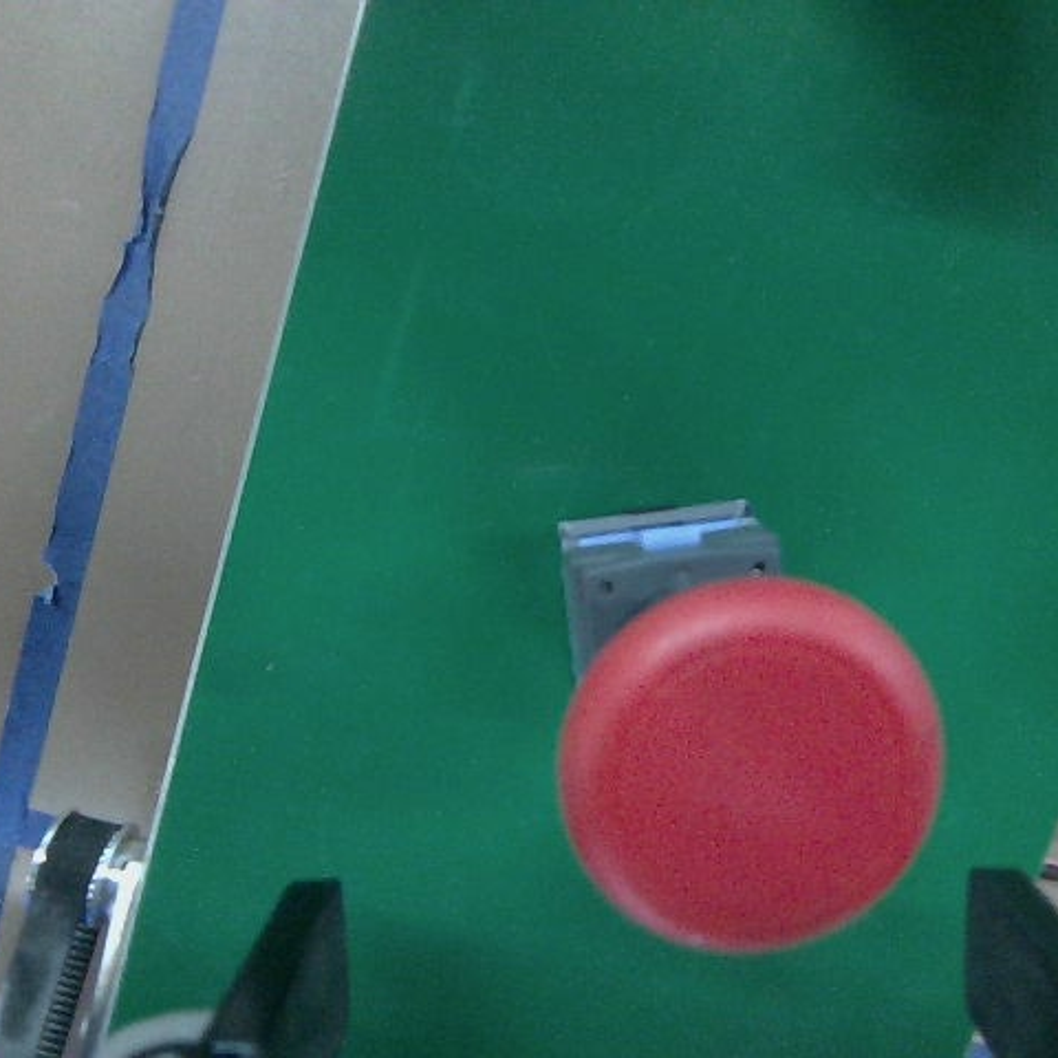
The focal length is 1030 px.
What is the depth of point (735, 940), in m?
0.125
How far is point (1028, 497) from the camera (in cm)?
16.9
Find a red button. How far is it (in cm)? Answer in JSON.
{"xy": [752, 743], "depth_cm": 12.2}
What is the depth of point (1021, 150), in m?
0.160
